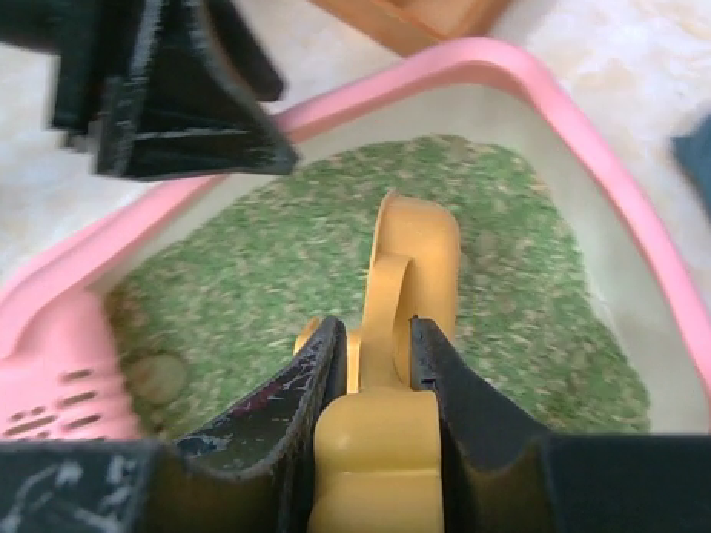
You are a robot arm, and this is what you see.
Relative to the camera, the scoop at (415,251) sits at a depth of 0.202 m.
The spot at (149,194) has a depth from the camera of 0.300 m.
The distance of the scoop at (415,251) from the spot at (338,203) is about 0.178 m.
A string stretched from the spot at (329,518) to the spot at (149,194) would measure 0.275 m.
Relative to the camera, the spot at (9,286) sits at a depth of 0.331 m.
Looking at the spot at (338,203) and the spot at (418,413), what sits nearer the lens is the spot at (418,413).
